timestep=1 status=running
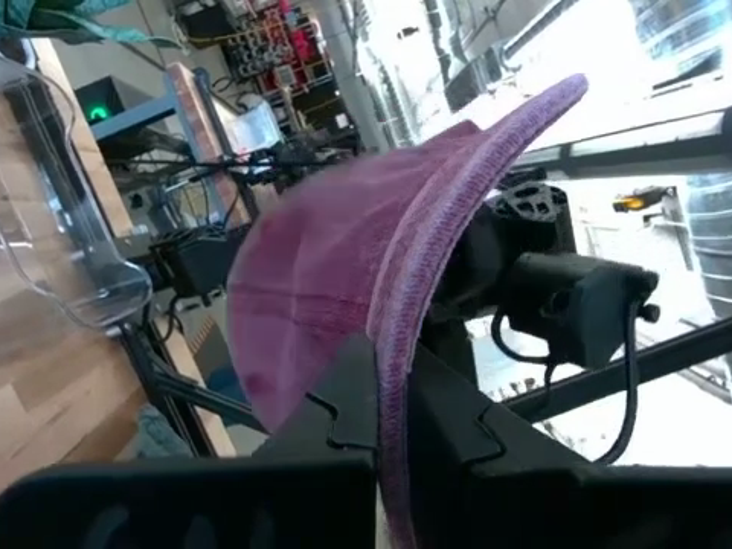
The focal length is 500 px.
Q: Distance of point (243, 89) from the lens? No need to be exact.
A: Approximately 5.0 m
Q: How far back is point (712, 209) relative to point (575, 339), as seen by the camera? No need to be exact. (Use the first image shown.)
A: Approximately 2.2 m
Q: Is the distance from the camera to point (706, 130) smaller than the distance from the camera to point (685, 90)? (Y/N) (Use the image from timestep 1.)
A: Y
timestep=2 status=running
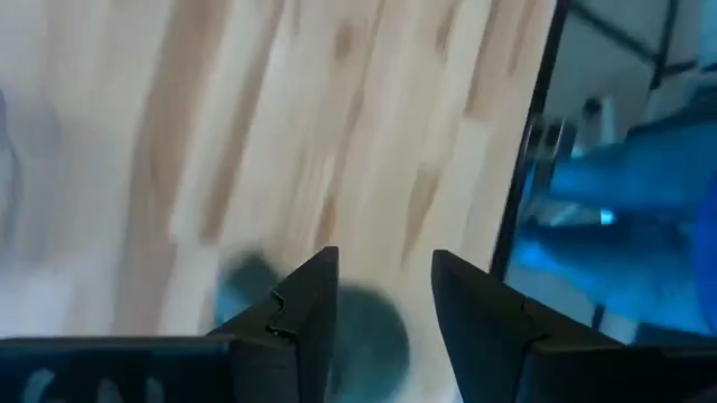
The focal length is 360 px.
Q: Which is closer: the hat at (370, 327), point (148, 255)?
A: Point (148, 255)
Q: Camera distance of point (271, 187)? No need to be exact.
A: Approximately 0.4 m
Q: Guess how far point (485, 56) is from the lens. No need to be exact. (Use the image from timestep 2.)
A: Approximately 0.4 m
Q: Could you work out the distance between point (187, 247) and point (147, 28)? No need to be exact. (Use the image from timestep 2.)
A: Approximately 0.2 m
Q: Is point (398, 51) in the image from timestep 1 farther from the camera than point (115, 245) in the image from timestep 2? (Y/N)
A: Y
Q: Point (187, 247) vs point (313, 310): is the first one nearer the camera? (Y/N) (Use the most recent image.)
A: N
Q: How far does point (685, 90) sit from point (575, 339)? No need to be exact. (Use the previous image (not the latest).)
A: Approximately 2.7 m
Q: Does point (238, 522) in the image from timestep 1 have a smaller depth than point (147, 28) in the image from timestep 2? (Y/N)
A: Y
